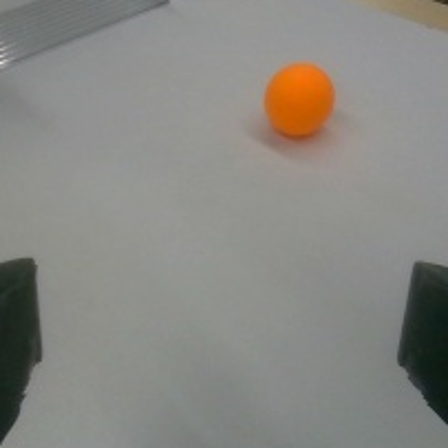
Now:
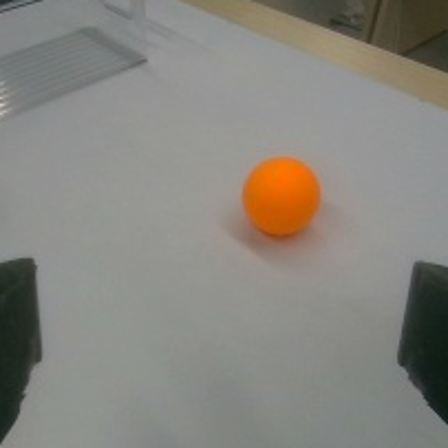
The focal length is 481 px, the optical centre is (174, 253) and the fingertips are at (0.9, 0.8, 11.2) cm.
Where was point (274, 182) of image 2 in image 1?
[293, 86]
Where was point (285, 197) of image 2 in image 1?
[303, 100]
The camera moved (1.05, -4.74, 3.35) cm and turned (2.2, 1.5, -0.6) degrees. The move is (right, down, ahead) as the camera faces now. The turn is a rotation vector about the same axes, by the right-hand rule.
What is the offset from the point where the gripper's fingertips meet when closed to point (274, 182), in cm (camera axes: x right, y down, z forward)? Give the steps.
Same point in image 1: (293, 86)
Lens distortion: small
Corrected for the turn = (293, 86) rotated by (-2.2, -1.5, 0.6) degrees = (280, 109)
Shift in y = 109 − 182 = -73 px
Pixels from centre = 109 − 253 = -144 px
Depth = (focal length × move down − pixels from centre × move ahead) / shift = (481 × (-4.74) − (-144) × 3.35) / (-73) = (-2279.94 − (-482.4)) / (-73) = -1797.54 / (-73) = 24.6 cm
Right of the camera = (x − centre x) × depth / focal length = (274 − 174) × 24.6 / 481 = 5.1 cm
Down from the camera = (y − centre y) × depth / focal length = (182 − 253) × 24.6 / 481 = -3.6 cm
Offset = (right, down, depth) − fingertips = (5.1, -3.6, 24.6) − (0.9, 0.8, 11.2) = (4.2, -4.4, 13.4) cm
Is that point where the fingertips would close? no
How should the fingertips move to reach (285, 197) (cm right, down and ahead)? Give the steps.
Same point in image 1: (303, 100)
Lens distortion: small
Corrected for the turn = (303, 100) rotated by (-2.2, -1.5, 0.6) degrees = (290, 122)
Shift in y = 122 − 197 = -75 px
Pixels from centre = 122 − 253 = -131 px
Depth = (focal length × move down − pixels from centre × move ahead) / shift = (481 × (-4.74) − (-131) × 3.35) / (-75) = (-2279.94 − (-438.85)) / (-75) = -1841.09 / (-75) = 24.5 cm
Right of the camera = (x − centre x) × depth / focal length = (285 − 174) × 24.5 / 481 = 5.7 cm
Down from the camera = (y − centre y) × depth / focal length = (197 − 253) × 24.5 / 481 = -2.9 cm
Offset = (right, down, depth) − fingertips = (5.7, -2.9, 24.5) − (0.9, 0.8, 11.2) = (4.8, -3.7, 13.3) cm
Is that point where the fingertips would close? no
